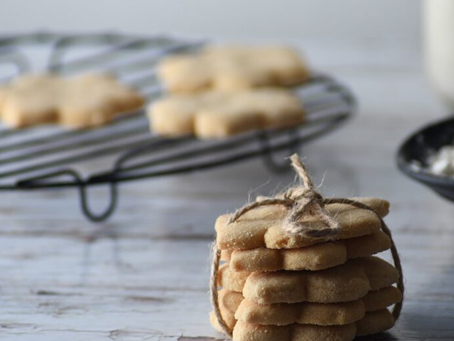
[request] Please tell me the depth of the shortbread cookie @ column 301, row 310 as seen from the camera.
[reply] The shortbread cookie @ column 301, row 310 sits about 433mm away.
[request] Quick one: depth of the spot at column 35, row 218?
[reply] 591mm or so.
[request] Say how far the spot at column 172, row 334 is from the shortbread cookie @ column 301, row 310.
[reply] Just about 58mm.
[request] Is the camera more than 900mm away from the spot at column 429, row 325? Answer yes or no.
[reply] No.
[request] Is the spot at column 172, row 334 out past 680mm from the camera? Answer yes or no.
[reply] No.
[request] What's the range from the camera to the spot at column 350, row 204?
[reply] I'd say 446mm.
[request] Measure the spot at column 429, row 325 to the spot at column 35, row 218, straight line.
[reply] About 212mm, straight-line.
